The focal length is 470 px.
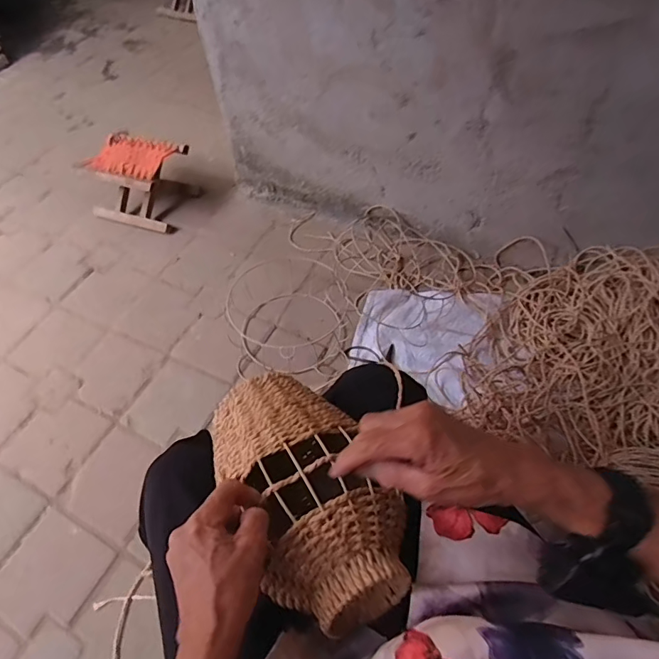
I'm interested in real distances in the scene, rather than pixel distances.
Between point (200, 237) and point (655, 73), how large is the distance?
115.0 cm

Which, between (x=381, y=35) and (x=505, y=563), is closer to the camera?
(x=505, y=563)

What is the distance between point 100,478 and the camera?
38.32 inches

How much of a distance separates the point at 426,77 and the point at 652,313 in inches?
28.07

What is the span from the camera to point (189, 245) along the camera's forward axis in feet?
4.71

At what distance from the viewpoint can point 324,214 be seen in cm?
150.1

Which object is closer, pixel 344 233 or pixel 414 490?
pixel 414 490

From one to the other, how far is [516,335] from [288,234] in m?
0.73

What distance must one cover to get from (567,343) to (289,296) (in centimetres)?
69.6

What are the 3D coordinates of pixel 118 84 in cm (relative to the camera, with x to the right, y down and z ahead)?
(-96.3, -110.9, 208.5)

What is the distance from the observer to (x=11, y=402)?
110.4cm

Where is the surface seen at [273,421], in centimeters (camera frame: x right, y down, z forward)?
(-5.6, 9.0, 44.5)

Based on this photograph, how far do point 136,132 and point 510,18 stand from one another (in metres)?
1.47

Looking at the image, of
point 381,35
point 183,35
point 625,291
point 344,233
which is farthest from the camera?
point 183,35

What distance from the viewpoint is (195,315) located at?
1.25 m

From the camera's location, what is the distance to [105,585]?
0.85 metres

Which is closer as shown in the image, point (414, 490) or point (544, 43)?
point (414, 490)

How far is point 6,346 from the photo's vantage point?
1209mm

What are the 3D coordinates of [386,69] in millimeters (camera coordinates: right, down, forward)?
(123, -578, 1063)

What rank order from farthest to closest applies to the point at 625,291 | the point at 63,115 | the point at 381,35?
the point at 63,115 → the point at 625,291 → the point at 381,35

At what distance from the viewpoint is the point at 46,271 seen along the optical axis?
137.3cm

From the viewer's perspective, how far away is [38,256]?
1.42 meters
